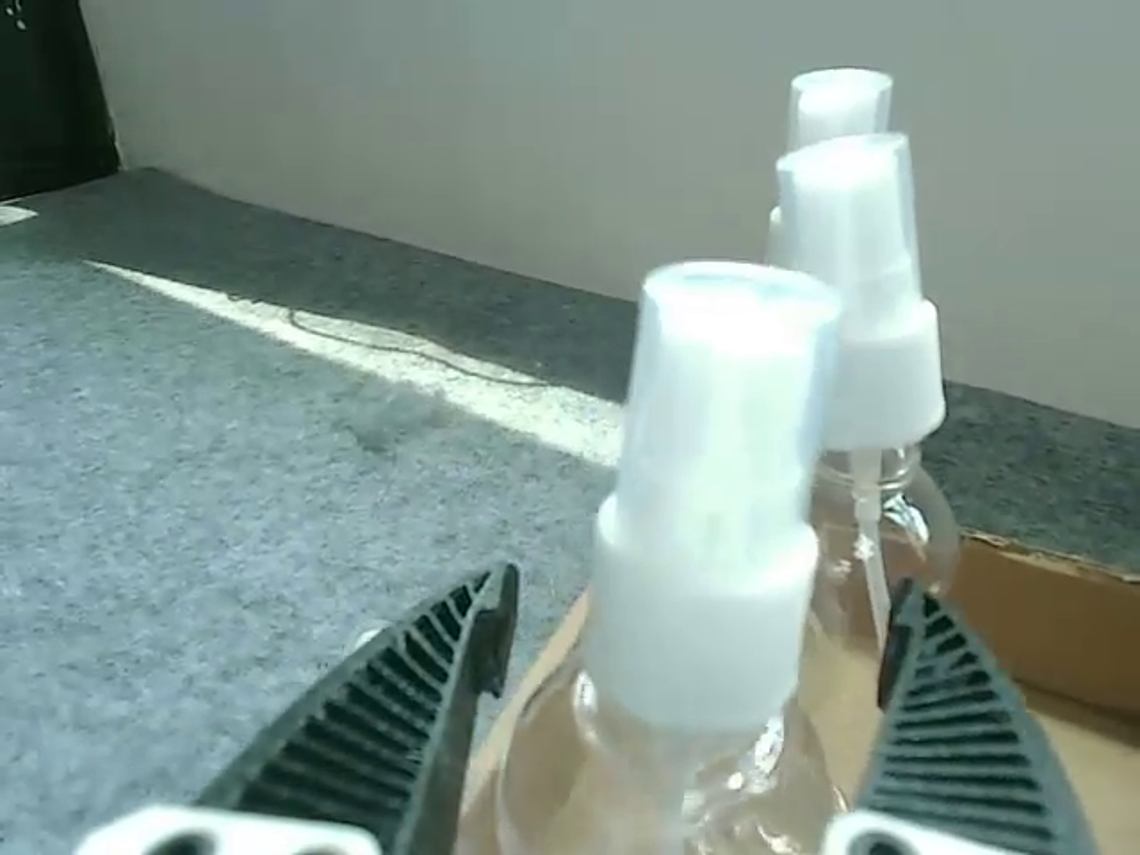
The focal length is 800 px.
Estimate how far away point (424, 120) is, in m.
0.450
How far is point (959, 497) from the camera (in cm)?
28.9
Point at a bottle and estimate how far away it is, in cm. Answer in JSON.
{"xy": [884, 524], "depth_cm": 12.8}
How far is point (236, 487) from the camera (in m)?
0.284
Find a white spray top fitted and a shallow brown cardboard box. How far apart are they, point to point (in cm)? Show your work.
White spray top fitted: pixel (845, 187), depth ≈ 10.6 cm
Shallow brown cardboard box: pixel (1058, 615), depth ≈ 20.2 cm
Gap across the image ≈ 11.5 cm
Depth gap = 20.2 - 10.6 = 9.6 cm
Straight-line distance = √(gap across the image² + depth gap²) = √(11.5² + 9.6²) = 15.0 cm
